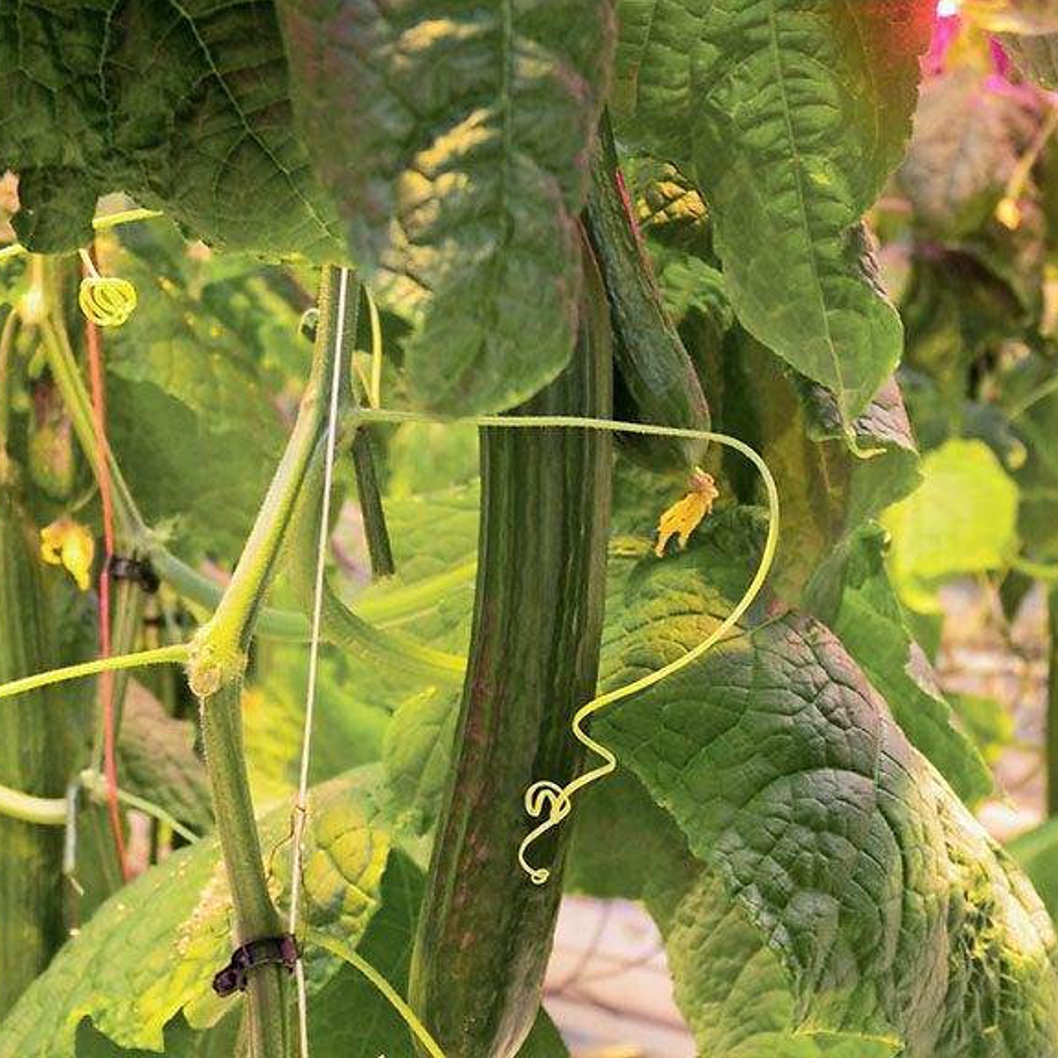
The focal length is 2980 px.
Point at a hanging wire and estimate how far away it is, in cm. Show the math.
Pixel: (102, 576)
Edge pixels: (85, 247), (126, 880)
Span in pixels = √((126 - 85)² + (880 - 247)²) = 634 px
Physical span ≈ 28.7 cm
Distance from the camera = focal length · physical span / span in pixels = 2980 · 28.7 / 634 = 134.9 cm
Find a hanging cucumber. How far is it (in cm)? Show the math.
Pixel: (19, 716)
Edge pixels: (8, 1009), (32, 264)
Span in pixels = √((32 - 8)² + (1009 - 264)²) = 745 px
Physical span ≈ 33.3 cm
Distance from the camera = focal length · physical span / span in pixels = 2980 · 33.3 / 745 = 133.2 cm
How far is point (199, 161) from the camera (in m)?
0.930
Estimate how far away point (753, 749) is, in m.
1.073
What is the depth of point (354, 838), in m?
1.169
